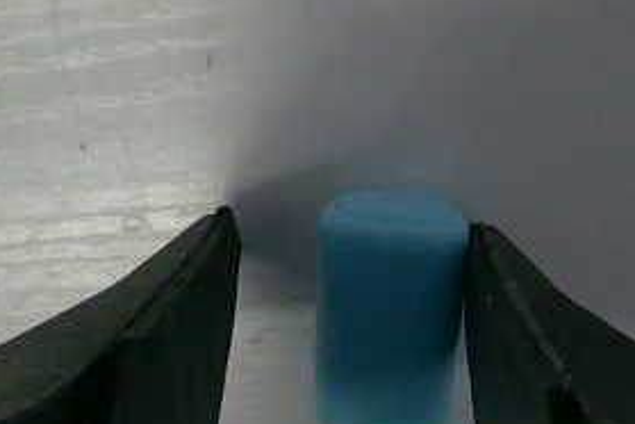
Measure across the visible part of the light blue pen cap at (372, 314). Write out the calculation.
Physical size ≈ 2.2 cm
Endpoints: (317, 313), (460, 317)
Size in pixels = sqrt((460 - 317)^2 + (317 - 313)^2) = 143 px
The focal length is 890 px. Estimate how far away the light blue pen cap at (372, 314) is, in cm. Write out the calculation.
Distance = focal length * physical size / size in pixels = 890 * 2.2 / 143 = 13.7 cm
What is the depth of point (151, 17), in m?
0.140
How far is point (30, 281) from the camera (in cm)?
15.7
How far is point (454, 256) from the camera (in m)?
0.134
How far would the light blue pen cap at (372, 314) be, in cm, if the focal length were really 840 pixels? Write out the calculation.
Distance = focal length * physical size / size in pixels = 840 * 2.2 / 143 = 12.9 cm
